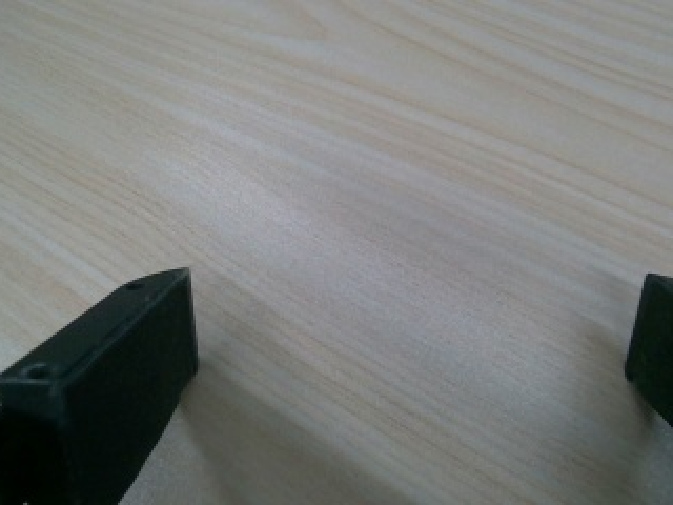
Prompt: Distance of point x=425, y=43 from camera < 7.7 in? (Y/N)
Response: Y.

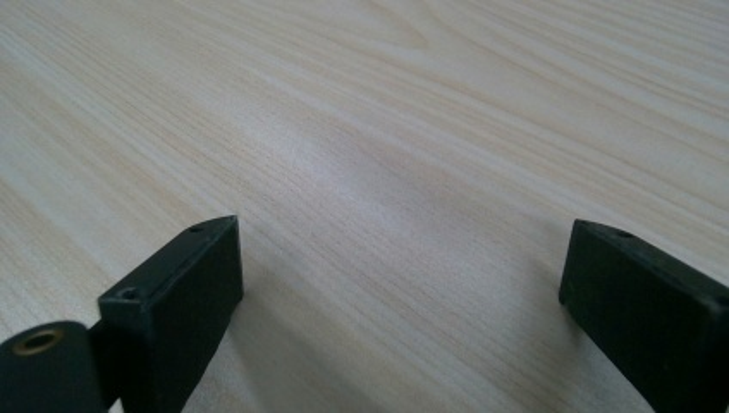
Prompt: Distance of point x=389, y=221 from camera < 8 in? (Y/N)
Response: Y.

